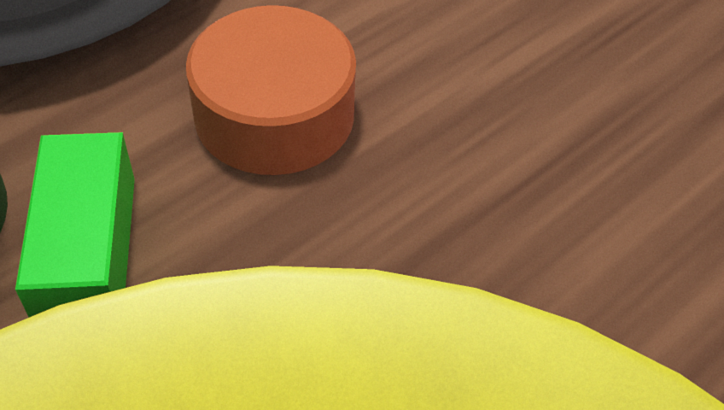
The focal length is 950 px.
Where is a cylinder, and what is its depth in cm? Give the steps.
Location: (271, 89)
Edges: (189, 90), (354, 90)
Size in pixels = 354 - 189 = 165 px
Real size ~ 4.3 cm
Distance from the camera = focal length * real size / size in pixels = 950 * 4.3 / 165 = 24.8 cm
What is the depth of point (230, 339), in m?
0.200
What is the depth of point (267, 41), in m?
0.252
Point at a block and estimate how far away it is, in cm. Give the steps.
Location: (76, 221)
Edges: (26, 220), (130, 229)
Size in pixels = sqrt((130 - 26)**2 + (229 - 220)**2) = 104 px
Real size ~ 2.6 cm
Distance from the camera = focal length * real size / size in pixels = 950 * 2.6 / 104 = 23.8 cm
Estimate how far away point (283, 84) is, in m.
0.243
